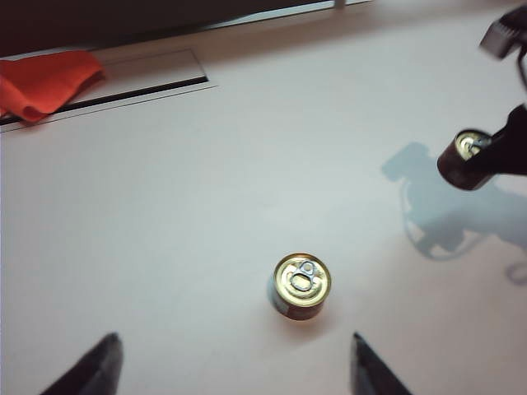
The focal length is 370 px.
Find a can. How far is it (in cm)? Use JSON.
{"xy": [300, 277], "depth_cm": 32.7}
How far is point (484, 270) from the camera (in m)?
0.405
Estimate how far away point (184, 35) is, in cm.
65.5
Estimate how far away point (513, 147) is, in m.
0.312
